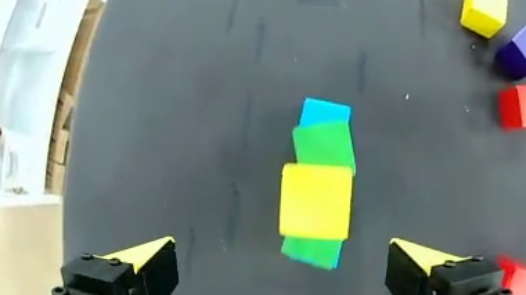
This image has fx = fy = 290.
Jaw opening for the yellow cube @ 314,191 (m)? Just about 0.030 m.
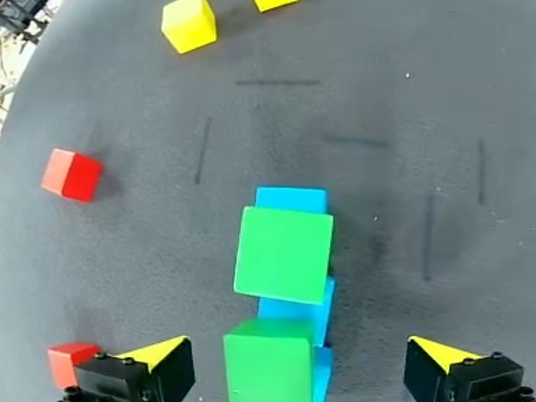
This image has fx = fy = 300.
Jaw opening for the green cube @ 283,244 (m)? Just about 0.029 m.
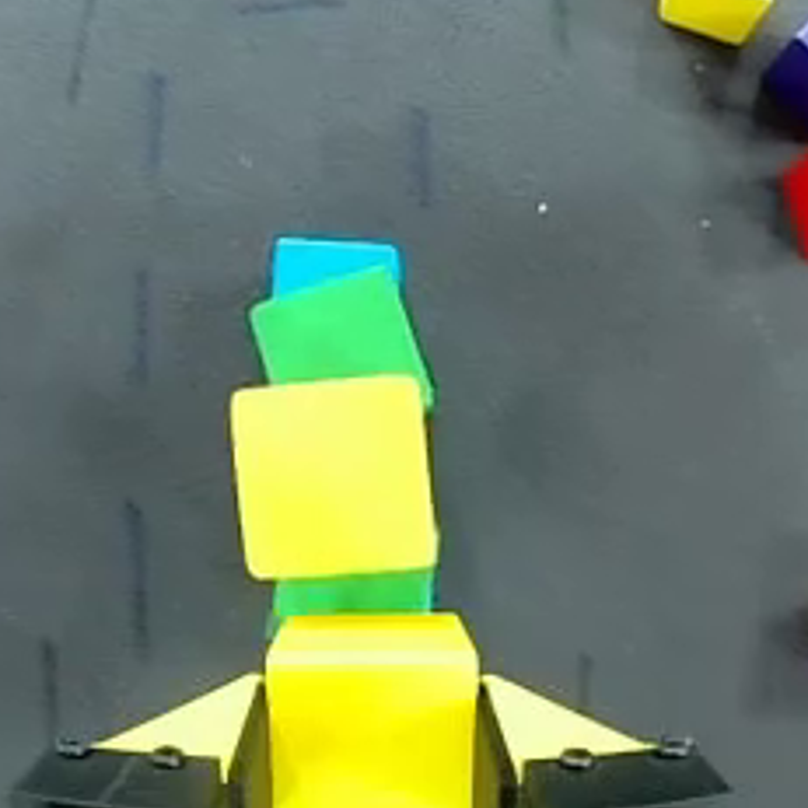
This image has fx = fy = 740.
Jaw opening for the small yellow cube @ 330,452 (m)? Just about 0.030 m.
